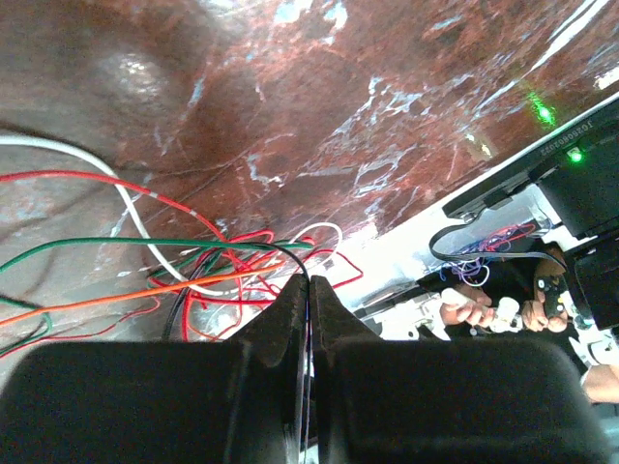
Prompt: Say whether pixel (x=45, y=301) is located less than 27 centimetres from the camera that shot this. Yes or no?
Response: Yes.

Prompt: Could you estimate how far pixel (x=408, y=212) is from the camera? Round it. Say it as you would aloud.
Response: Thirty centimetres.

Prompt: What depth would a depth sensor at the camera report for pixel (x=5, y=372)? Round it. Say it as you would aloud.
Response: Twenty-five centimetres.

